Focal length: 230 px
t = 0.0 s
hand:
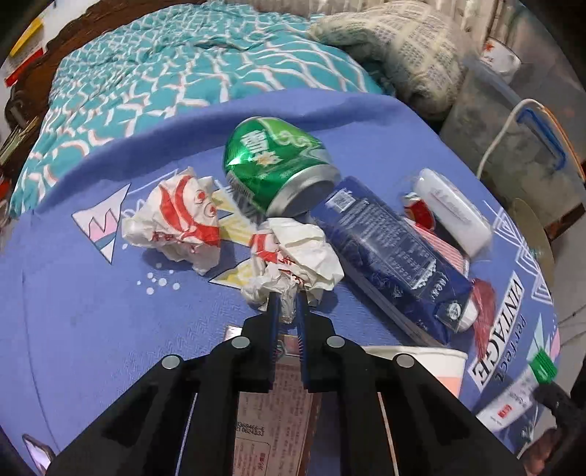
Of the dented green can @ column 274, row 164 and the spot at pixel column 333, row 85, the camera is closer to the dented green can @ column 274, row 164.
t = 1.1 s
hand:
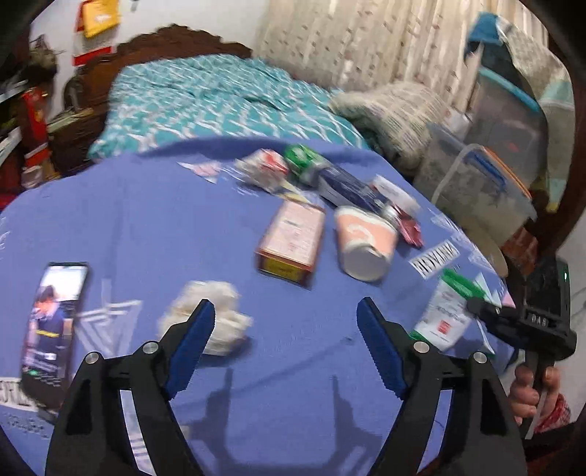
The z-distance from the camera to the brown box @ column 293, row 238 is 0.24 metres.
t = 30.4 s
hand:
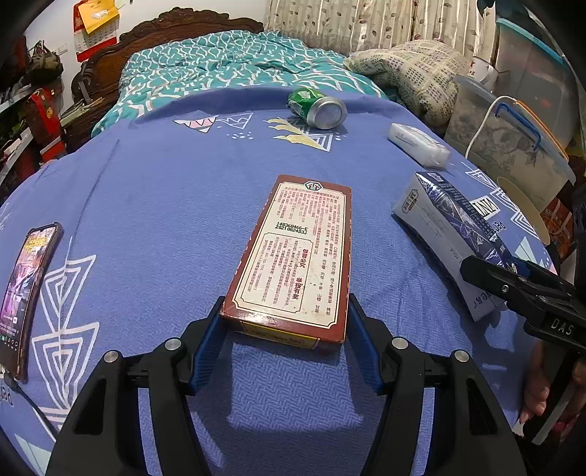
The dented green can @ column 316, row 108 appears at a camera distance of 0.27 metres.
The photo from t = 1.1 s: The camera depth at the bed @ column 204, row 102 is 0.79 metres.
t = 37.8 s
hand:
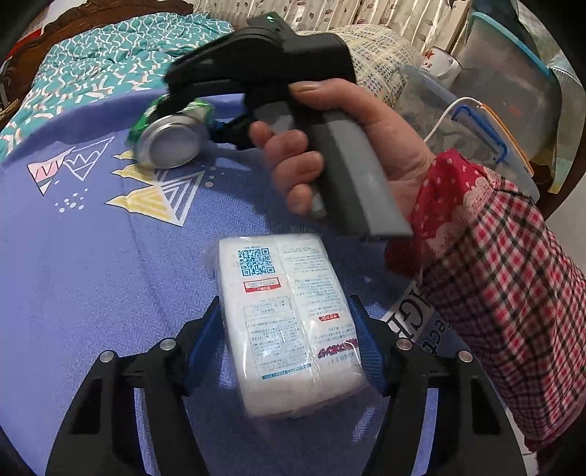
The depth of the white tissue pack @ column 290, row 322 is 0.09 metres.
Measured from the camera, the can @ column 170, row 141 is 0.15 metres away.
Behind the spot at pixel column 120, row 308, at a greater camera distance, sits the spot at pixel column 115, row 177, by 0.06 metres.
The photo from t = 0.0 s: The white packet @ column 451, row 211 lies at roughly 0.17 metres from the camera.
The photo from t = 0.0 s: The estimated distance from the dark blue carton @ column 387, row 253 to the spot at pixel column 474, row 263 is 0.16 metres.
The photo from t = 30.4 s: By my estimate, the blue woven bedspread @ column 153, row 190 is 0.19 metres from the camera.
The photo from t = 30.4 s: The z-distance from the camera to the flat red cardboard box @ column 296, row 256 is 0.12 metres.
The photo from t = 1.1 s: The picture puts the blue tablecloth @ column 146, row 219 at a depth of 0.25 metres.
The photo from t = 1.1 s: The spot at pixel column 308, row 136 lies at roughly 0.57 metres from the camera.
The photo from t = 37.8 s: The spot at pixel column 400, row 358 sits 0.06 metres from the camera.
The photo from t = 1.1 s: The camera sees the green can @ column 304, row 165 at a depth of 0.36 metres.
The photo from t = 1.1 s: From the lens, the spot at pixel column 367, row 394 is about 0.16 metres away.
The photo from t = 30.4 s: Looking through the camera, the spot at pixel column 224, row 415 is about 0.09 metres away.
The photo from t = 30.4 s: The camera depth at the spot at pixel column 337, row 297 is 0.10 metres.
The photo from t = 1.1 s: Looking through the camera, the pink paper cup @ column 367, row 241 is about 0.23 metres away.
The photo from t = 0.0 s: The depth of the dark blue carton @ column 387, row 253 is 0.12 metres.
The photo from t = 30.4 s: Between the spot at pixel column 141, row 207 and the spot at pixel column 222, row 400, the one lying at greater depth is the spot at pixel column 141, row 207.
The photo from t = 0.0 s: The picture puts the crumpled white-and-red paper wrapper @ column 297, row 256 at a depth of 0.12 metres.
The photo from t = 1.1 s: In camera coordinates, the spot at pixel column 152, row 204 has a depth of 0.27 metres.
